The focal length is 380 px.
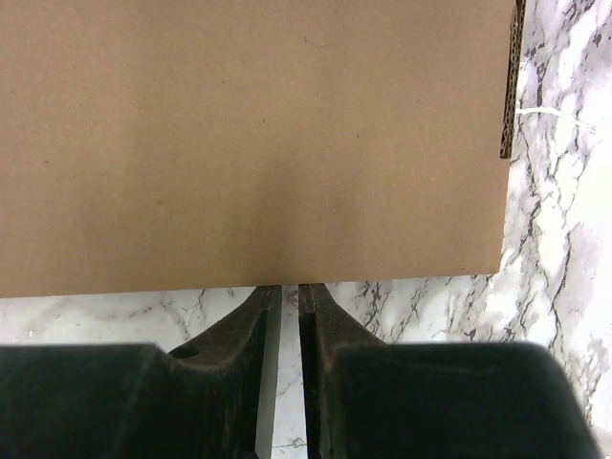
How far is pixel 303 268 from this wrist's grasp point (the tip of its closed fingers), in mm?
25

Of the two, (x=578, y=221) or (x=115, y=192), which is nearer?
(x=115, y=192)

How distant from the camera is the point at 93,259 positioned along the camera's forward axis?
0.116m

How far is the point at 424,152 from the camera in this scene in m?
0.124

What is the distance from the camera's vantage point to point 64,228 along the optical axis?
11.3 centimetres

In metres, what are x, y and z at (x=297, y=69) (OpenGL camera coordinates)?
(-0.003, 0.049, -0.113)

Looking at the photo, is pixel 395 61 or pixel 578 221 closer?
pixel 395 61

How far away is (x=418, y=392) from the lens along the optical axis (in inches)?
1.23

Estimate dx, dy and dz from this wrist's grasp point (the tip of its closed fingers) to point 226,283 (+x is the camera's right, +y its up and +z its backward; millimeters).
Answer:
(-20, 1, 26)

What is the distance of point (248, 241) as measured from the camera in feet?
0.395

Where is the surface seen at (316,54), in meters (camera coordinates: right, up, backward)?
(0.002, 0.053, -0.112)

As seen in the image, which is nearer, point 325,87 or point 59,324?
point 325,87

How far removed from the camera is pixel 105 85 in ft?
0.350

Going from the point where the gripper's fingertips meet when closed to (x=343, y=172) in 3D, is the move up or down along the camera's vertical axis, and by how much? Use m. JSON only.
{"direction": "up", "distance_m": 0.037}

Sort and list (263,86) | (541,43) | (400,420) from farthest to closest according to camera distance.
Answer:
(541,43) > (263,86) > (400,420)

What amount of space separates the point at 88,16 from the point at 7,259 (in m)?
0.075

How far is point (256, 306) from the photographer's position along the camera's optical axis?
103mm

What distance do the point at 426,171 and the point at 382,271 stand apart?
3.7 cm

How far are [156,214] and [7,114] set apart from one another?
0.049 meters

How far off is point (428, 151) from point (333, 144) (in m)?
0.032

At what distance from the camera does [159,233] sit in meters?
0.116

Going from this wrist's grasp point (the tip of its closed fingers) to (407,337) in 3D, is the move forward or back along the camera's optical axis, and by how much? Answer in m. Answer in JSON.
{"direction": "forward", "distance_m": 0.020}

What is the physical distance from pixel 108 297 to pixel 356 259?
0.331 feet

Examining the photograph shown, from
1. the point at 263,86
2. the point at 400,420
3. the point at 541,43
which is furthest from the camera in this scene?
the point at 541,43

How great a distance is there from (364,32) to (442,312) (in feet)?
0.392

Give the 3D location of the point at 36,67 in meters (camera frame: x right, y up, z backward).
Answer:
(-0.076, 0.046, -0.104)

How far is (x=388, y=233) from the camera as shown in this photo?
12.7cm
